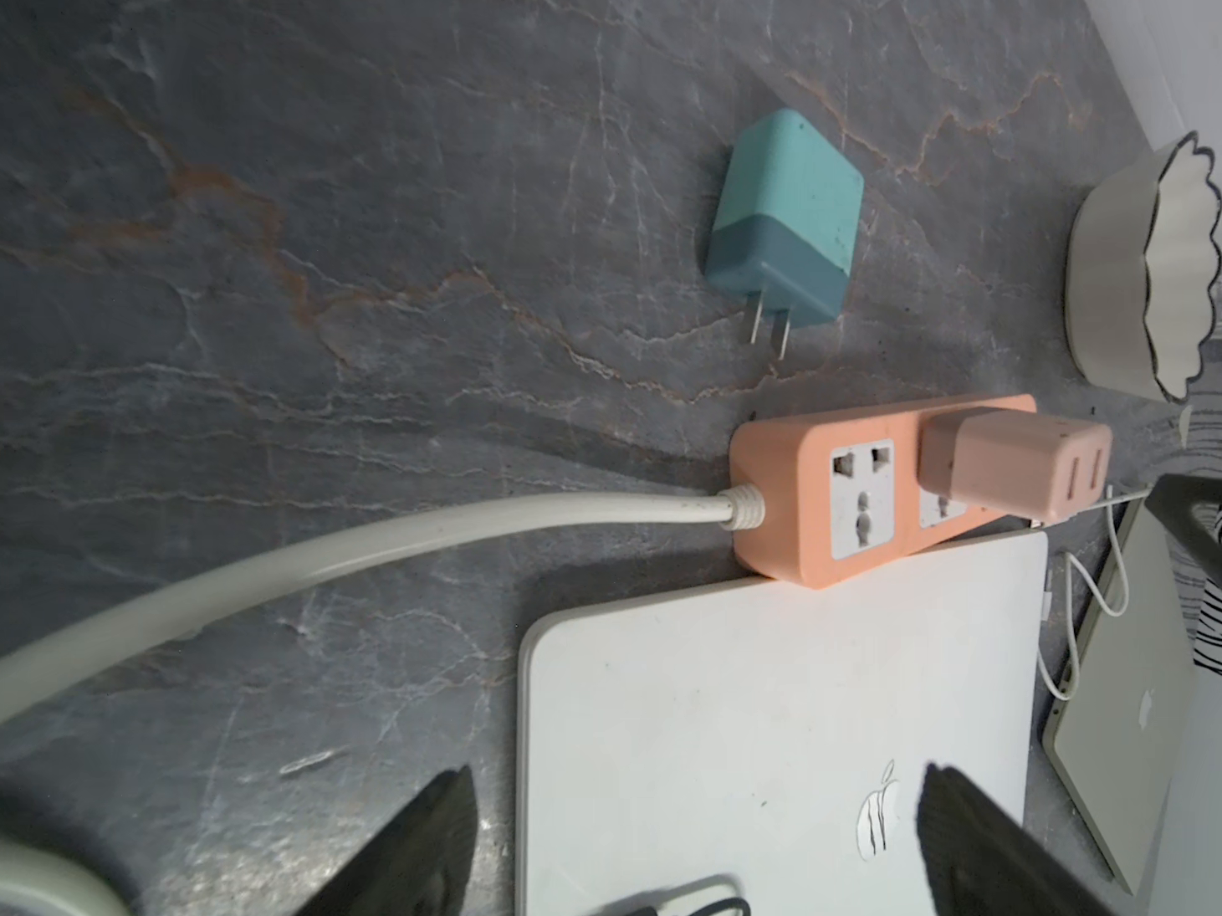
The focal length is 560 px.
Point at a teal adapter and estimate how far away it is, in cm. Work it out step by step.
Pixel: (780, 252)
Edges: (716, 215), (853, 251)
Span in the image = √((853 − 716)² + (251 − 215)²) = 142 px
Real span ≈ 4.4 cm
Distance = focal length × real span ÷ span in the image = 560 × 4.4 ÷ 142 = 17.4 cm
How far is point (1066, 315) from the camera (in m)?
0.332
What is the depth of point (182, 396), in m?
0.106
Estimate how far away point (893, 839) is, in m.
0.246
